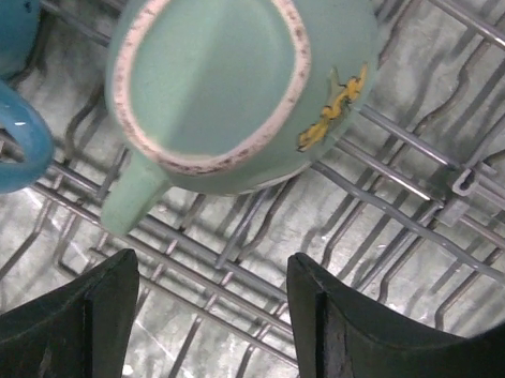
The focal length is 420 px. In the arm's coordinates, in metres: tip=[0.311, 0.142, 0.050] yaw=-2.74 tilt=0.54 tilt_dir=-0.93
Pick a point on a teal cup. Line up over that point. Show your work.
Teal cup: at (221, 75)
Spot straight below the gripper: (235, 216)
Gap right in the picture: about 0.005 m (measured parallel to the ground, though from here the point appears left of the landing spot)
Gap up in the picture: about 0.064 m
Picture right, in the arm's axes = (cos(yaw), sin(yaw)) = (cos(-2.74), sin(-2.74)) = (-0.920, -0.391)
Picture up, in the arm's axes = (-sin(yaw), cos(yaw)) = (0.391, -0.920)
Move = gap right * picture right + gap up * picture up = 0.005 * (-0.920, -0.391) + 0.064 * (0.391, -0.920) = (0.020, -0.061) m
New position = tip + move = (0.311, 0.142) + (0.020, -0.061) = (0.331, 0.081) m
Distance to move = sqrt(0.020^2 + (-0.061)^2) = 0.064 m
Lined up to begin with (within 0.02 m)? 0.064 >= 0.02, so no
